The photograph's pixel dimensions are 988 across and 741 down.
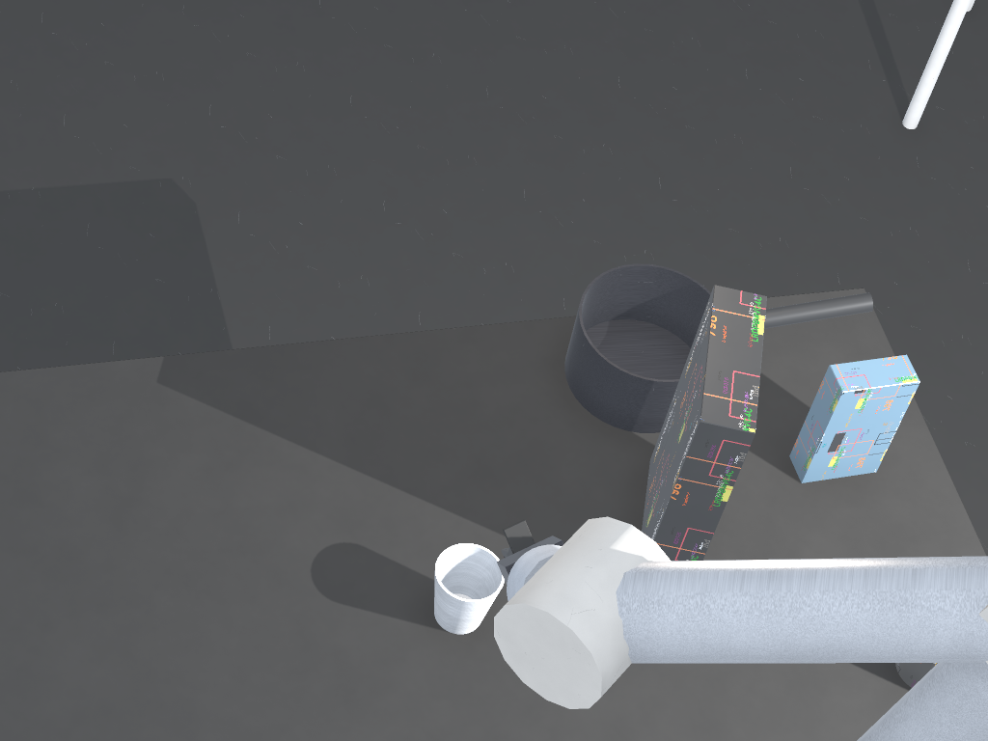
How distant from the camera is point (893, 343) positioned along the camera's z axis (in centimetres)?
416.0

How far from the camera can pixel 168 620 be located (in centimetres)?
244.5

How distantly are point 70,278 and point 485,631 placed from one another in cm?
164.3

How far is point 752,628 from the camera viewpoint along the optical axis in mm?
1753

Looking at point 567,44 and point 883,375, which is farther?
point 567,44

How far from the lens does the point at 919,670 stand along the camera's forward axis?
251.6 cm

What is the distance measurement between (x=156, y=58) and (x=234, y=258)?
478 millimetres

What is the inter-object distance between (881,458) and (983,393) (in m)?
1.474

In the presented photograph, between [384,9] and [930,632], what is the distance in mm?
2926

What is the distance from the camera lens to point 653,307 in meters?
2.783

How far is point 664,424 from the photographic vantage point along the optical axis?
262.2cm

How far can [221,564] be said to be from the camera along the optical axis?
8.195 feet

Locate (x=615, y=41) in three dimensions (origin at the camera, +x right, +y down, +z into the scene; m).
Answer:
(0.225, -0.610, 4.519)

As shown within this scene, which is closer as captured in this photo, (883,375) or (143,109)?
(883,375)

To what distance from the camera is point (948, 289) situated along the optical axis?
4262mm

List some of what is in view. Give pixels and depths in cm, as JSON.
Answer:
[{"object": "box", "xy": [854, 418], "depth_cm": 262.0}]

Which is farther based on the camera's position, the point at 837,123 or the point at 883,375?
the point at 837,123

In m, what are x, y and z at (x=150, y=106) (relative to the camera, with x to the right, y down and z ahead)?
(-0.594, -0.457, 4.212)
